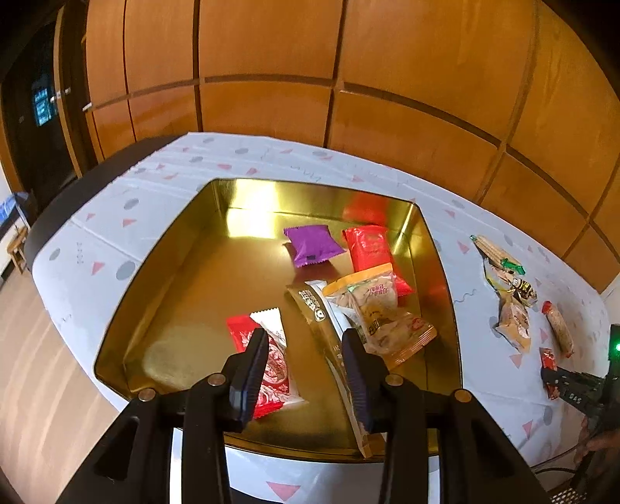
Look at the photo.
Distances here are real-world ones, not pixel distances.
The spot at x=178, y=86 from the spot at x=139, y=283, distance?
65.2 cm.
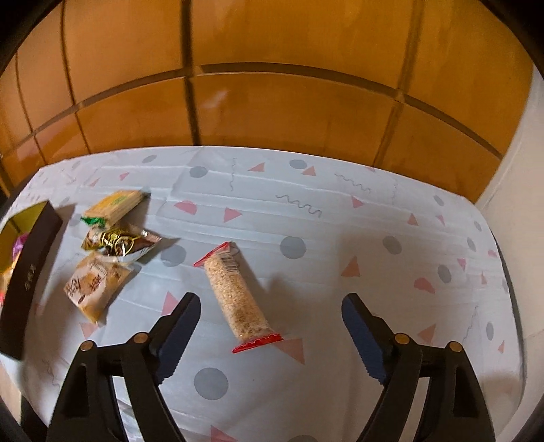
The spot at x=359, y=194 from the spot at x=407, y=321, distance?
20.5 cm.
